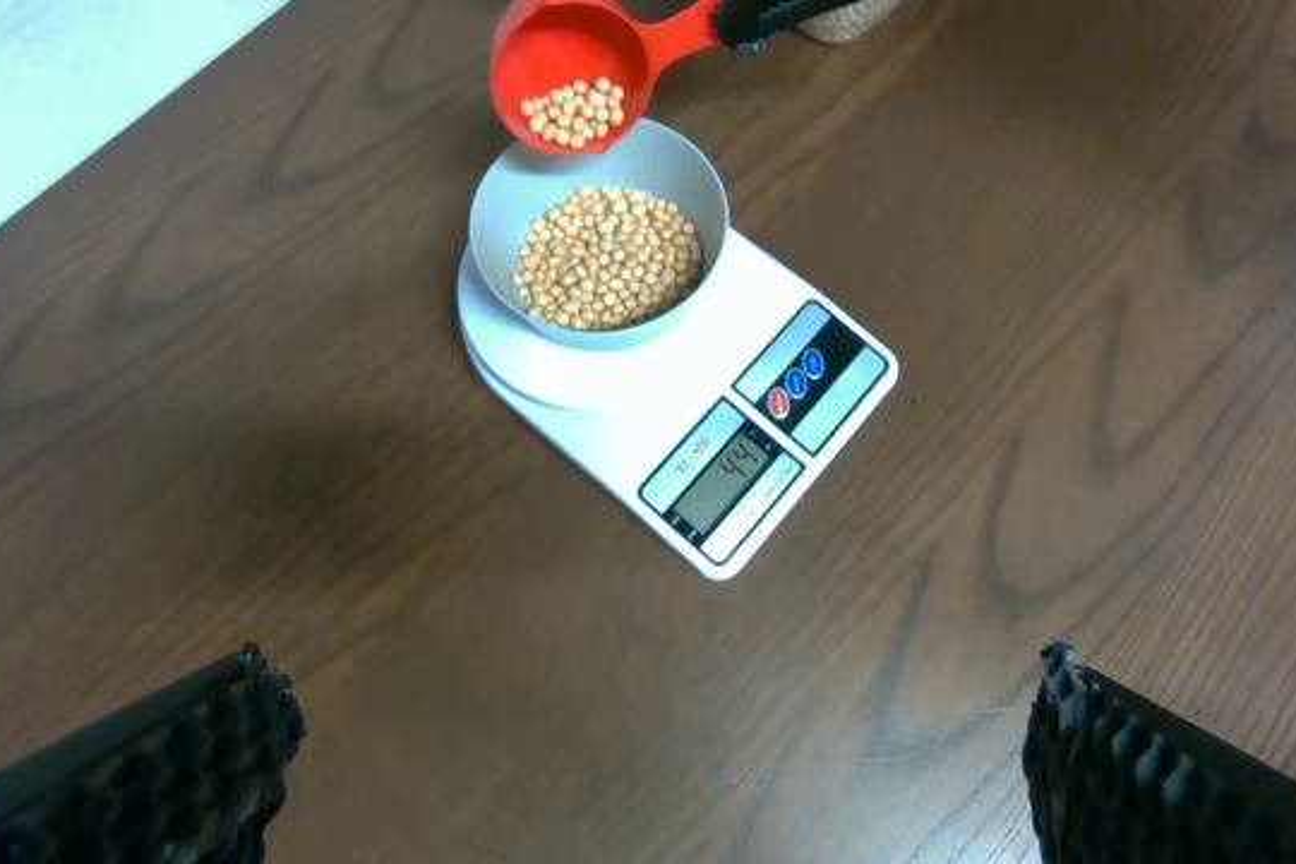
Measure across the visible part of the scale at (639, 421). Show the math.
True span ≈ 15.4 cm
Edges: (567, 456), (747, 241)
Apparent span = √((747 − 567)² + (456 − 241)²) = 280 px
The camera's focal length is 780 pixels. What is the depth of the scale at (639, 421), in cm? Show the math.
Distance from the camera = focal length × true span ÷ apparent span = 780 × 15.4 ÷ 280 = 42.9 cm
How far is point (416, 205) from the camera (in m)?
0.468
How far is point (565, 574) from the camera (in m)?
0.394
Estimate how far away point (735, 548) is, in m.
0.382
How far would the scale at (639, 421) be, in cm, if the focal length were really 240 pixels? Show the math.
Distance from the camera = focal length × true span ÷ apparent span = 240 × 15.4 ÷ 280 = 13.2 cm
